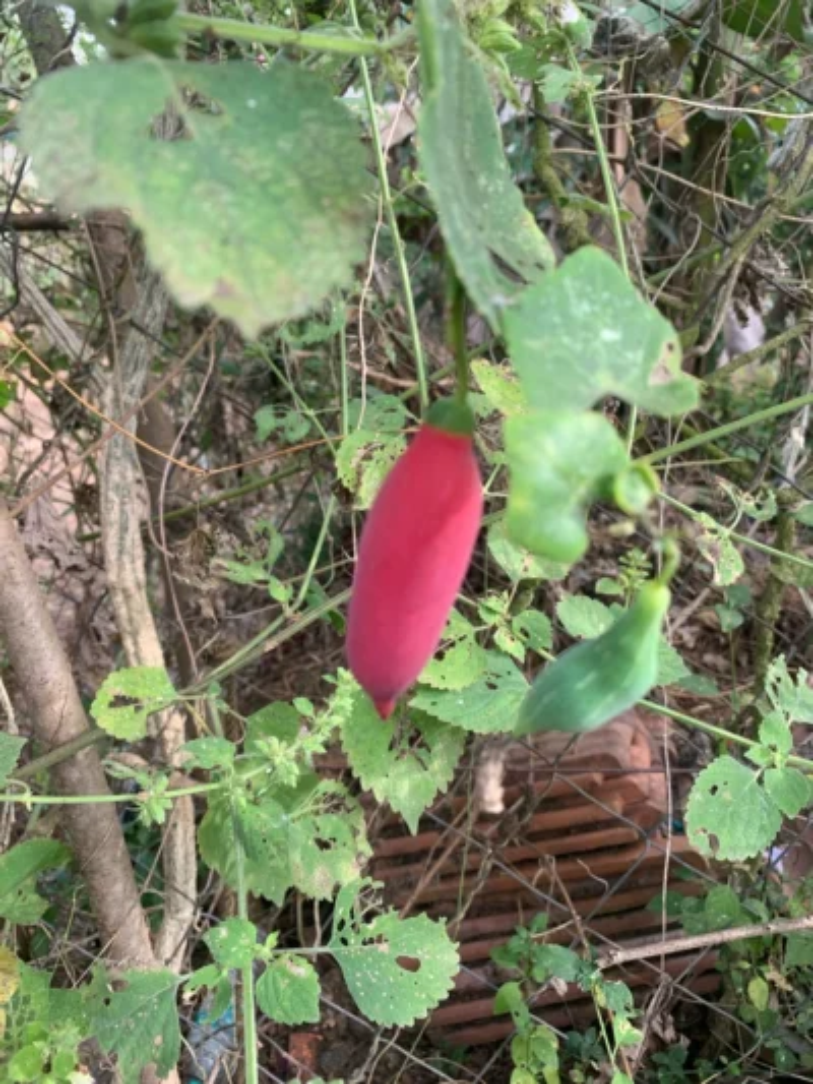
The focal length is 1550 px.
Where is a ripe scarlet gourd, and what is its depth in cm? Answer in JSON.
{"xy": [413, 556], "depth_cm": 29.6}
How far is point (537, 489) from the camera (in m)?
0.253
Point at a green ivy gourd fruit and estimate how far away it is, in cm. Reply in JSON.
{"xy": [600, 672], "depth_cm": 29.4}
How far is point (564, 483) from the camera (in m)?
0.255
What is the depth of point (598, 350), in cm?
27.7
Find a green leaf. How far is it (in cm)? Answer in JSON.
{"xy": [216, 167], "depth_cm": 28.1}
